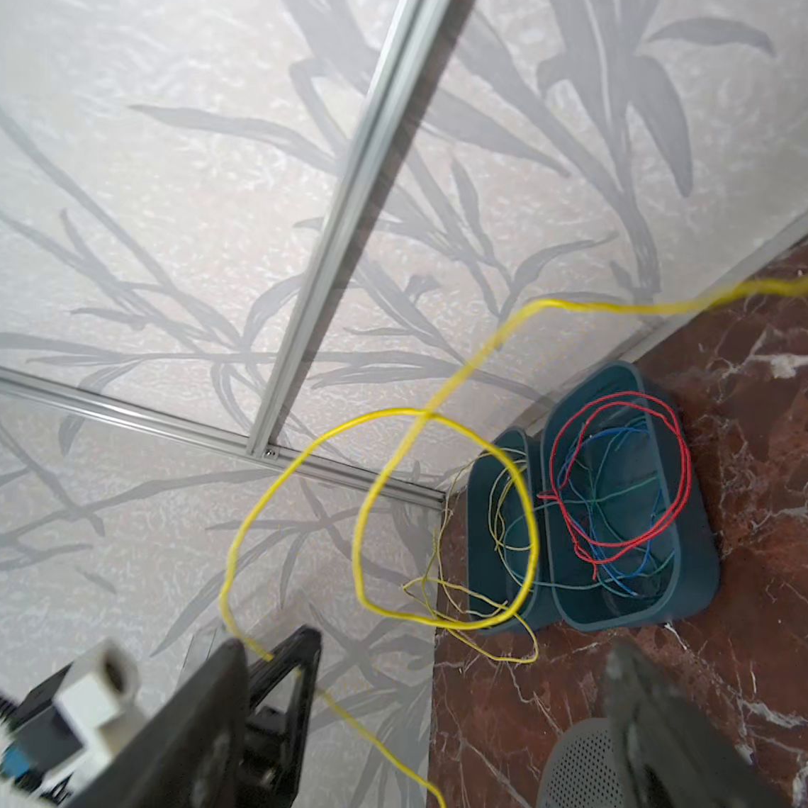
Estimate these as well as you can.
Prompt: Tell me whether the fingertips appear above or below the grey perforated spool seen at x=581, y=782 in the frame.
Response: above

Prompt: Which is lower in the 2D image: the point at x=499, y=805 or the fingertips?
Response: the point at x=499, y=805

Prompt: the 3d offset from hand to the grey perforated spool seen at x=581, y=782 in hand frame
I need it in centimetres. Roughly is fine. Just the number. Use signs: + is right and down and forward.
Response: 14, 38, 16

